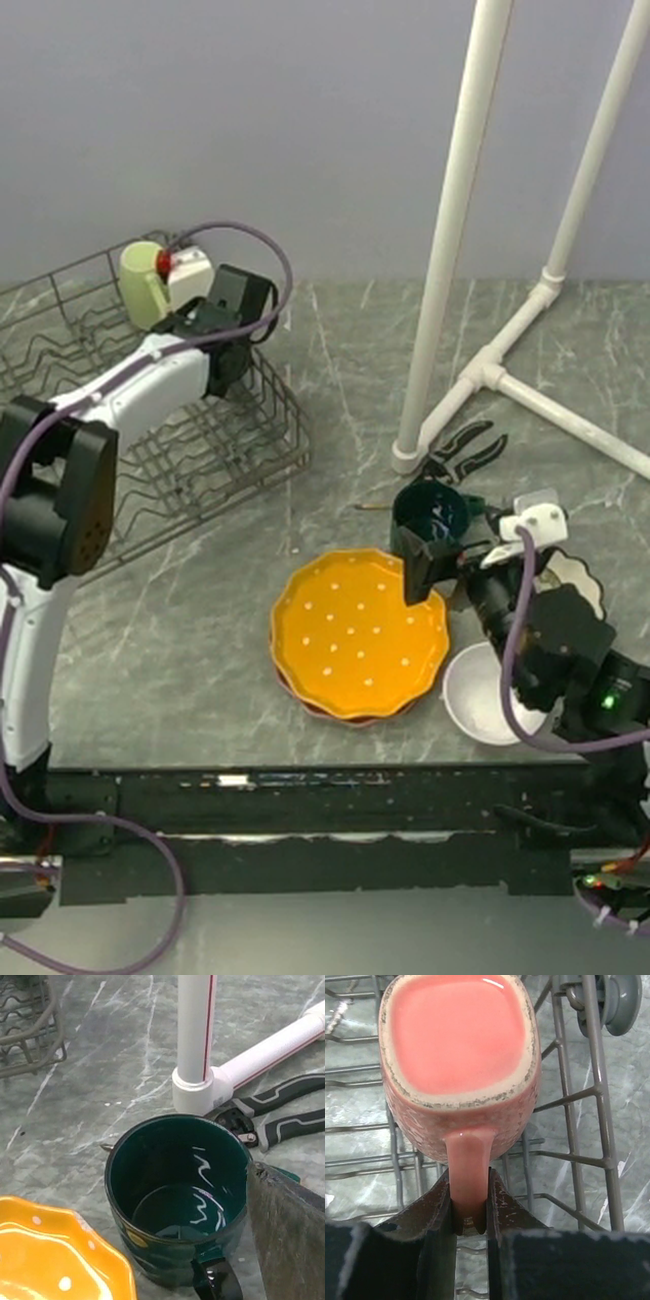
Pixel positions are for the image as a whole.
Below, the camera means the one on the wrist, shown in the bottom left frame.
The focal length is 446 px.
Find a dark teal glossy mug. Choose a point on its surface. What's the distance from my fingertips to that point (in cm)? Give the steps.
Where the fingertips would meet: at (111, 1170), depth ≈ 14.9 cm
Dark teal glossy mug: at (179, 1199), depth ≈ 33.4 cm
Ahead = object depth − fingertip depth = 33.4 − 14.9 = 18.5 cm
Right of the fingertips ≈ 4.4 cm
Down from the fingertips ≈ 4.5 cm
Total distance = √(ahead² + right² + down²) = √(18.5² + 4.4² + 4.5²) = 19.5 cm
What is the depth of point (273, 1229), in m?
0.120
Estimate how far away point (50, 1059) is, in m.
0.456
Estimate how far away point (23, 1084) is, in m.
0.438
